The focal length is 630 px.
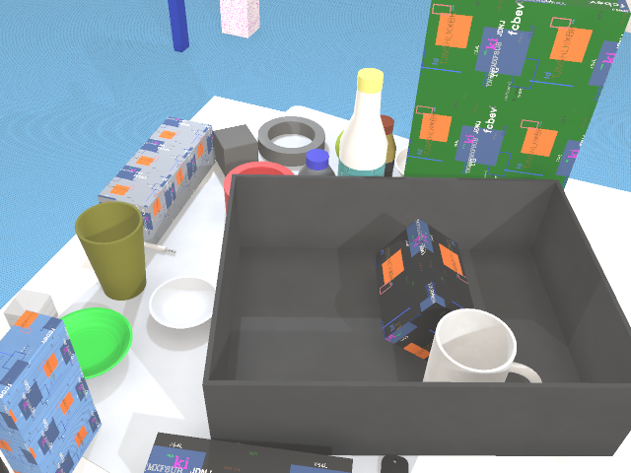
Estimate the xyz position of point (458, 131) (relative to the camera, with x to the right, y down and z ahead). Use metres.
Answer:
(0.180, -0.132, 0.784)

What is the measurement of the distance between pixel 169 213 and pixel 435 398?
0.46 m

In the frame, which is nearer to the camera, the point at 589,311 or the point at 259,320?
the point at 589,311

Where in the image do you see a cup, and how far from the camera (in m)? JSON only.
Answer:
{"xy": [116, 256], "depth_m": 0.701}

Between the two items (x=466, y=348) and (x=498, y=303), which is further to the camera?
(x=498, y=303)

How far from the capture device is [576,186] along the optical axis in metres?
0.96

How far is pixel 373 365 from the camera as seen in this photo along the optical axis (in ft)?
2.29

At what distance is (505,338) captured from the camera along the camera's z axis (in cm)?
61.9

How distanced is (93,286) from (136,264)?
86mm

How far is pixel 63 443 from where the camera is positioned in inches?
22.49

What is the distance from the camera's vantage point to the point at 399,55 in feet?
10.04

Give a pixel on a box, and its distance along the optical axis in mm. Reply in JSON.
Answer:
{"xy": [164, 173], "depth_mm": 837}

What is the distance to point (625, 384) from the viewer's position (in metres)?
0.55

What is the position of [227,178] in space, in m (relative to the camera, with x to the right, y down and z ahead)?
(-0.122, -0.080, 0.867)

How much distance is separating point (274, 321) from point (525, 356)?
0.955 feet

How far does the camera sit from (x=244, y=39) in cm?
313.5

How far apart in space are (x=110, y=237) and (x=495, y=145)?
0.49m

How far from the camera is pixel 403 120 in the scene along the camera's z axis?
2.62 meters

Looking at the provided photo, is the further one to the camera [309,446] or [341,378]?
[341,378]
